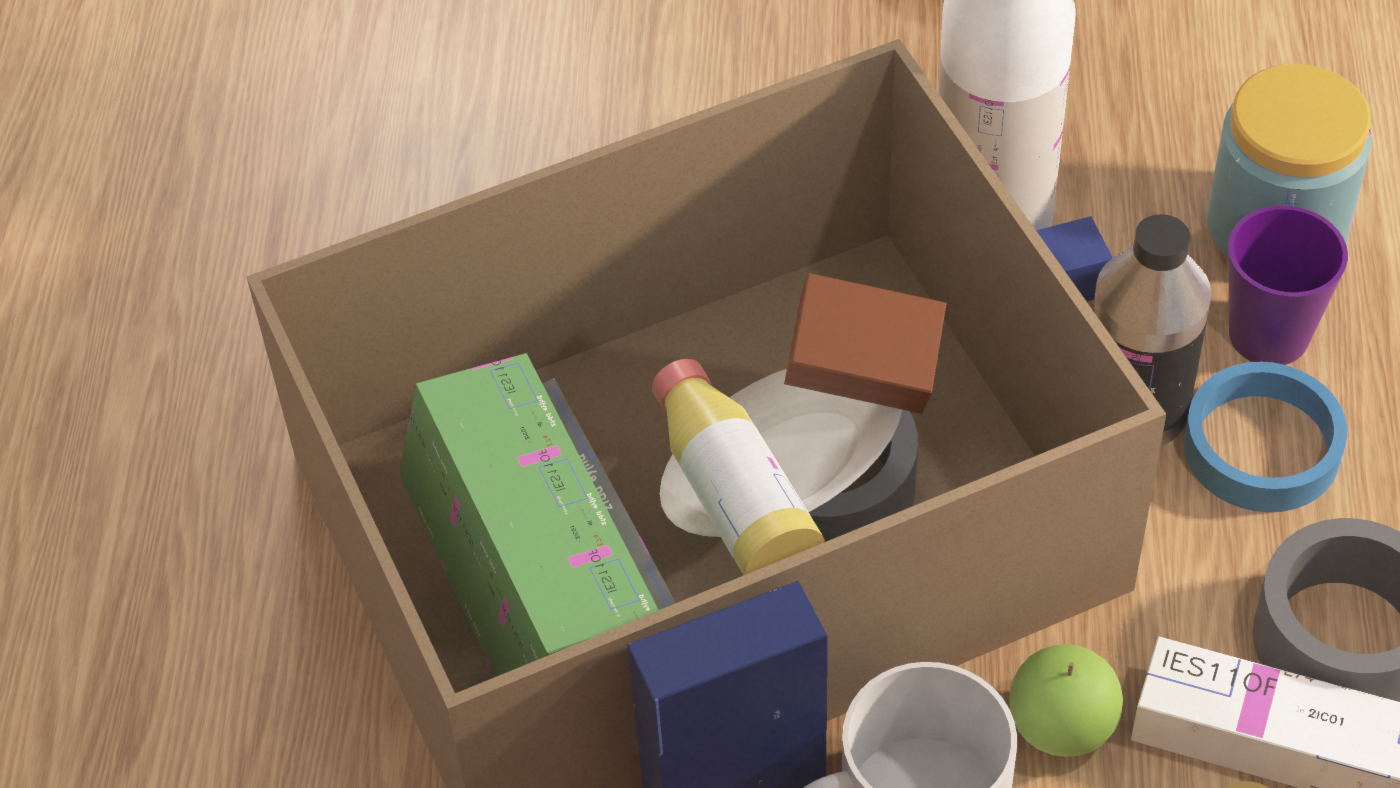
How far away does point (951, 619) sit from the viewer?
4.744 feet

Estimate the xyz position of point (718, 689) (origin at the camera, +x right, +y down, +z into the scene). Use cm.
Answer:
(0.9, 14.4, 130.4)

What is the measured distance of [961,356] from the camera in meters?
1.616

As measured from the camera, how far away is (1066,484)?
1389mm

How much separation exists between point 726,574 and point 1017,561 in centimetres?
18.4

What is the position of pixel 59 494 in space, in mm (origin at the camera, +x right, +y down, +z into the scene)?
(-380, 60, 1581)

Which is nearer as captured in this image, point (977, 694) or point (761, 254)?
point (977, 694)

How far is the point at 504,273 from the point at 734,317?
0.555ft

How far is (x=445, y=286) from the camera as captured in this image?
1.525 meters

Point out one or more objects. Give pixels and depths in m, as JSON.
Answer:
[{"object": "cup", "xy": [1284, 265], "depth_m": 1.606}]

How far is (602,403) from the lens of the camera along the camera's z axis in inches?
63.13

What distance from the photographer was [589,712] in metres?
1.351

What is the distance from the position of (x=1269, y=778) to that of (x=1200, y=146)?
1.502 feet

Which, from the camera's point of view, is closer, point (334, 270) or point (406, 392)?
point (334, 270)

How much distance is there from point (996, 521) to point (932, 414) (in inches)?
8.33

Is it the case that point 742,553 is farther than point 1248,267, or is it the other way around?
point 1248,267

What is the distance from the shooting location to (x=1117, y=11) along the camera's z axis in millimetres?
1788

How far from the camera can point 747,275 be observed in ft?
5.387
